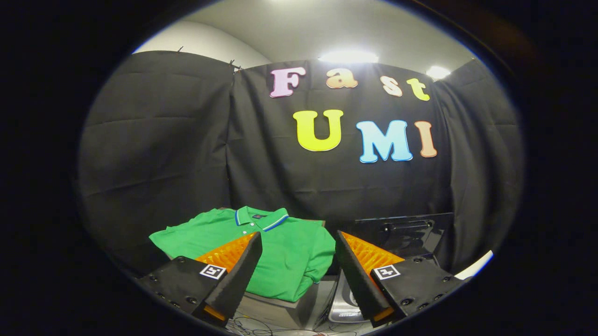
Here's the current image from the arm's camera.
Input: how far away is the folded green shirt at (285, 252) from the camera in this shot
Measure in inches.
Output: 9.9in.
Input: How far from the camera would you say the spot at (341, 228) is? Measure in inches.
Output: 37.2in.
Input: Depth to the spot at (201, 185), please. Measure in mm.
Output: 744mm.
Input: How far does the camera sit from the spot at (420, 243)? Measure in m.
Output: 0.342m.
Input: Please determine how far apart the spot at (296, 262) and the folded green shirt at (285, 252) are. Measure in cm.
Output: 4.0cm.
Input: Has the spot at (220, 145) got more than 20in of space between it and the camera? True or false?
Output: True.
